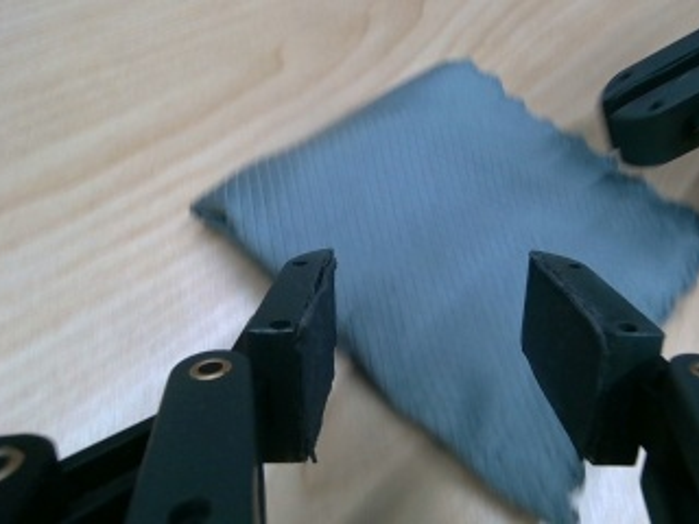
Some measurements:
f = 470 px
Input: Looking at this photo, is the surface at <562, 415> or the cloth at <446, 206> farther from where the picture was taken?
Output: The cloth at <446, 206>
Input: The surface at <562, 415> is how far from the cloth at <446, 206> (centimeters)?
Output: Roughly 8.3 centimeters
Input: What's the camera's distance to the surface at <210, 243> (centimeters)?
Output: Roughly 13.9 centimeters
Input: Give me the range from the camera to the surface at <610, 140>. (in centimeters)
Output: Roughly 14.2 centimeters
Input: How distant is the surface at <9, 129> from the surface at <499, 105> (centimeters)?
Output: Roughly 16.7 centimeters
